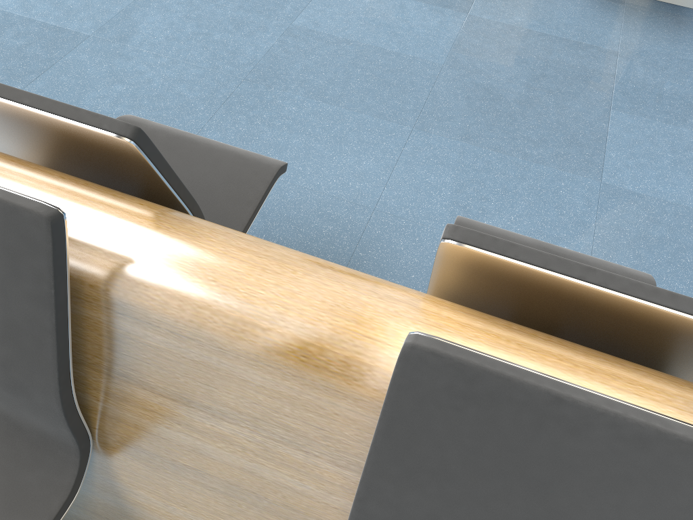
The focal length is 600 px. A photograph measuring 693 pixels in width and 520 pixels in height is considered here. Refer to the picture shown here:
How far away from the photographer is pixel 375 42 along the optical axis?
9.02 ft

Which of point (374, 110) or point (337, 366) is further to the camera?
point (374, 110)

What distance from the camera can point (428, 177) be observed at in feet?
7.21

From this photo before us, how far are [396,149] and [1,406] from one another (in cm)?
163

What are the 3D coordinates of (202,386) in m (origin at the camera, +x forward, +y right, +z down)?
(0.92, -0.22, 0.19)

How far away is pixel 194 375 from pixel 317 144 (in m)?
1.49

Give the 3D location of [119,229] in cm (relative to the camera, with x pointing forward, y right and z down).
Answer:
(90, -34, -5)

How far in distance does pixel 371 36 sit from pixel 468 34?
0.47 meters

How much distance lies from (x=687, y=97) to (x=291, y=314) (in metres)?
2.53

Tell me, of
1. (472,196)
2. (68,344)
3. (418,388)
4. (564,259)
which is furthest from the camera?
(472,196)

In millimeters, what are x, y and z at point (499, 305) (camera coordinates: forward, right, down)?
(984, 251, 75)

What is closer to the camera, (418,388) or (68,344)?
(418,388)

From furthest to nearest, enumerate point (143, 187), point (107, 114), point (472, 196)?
point (107, 114)
point (472, 196)
point (143, 187)

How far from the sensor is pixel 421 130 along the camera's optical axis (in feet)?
7.77

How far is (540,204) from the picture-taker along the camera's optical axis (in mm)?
2148

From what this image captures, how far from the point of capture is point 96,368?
0.97 m

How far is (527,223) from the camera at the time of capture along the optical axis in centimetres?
209

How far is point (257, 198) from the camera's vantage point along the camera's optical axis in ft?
4.95

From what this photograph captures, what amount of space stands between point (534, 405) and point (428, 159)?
1.68m

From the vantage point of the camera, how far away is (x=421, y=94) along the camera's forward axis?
2.52m

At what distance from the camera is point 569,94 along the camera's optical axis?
2.60 m

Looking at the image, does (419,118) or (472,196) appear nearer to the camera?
(472,196)

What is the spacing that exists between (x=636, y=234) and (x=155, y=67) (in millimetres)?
1986
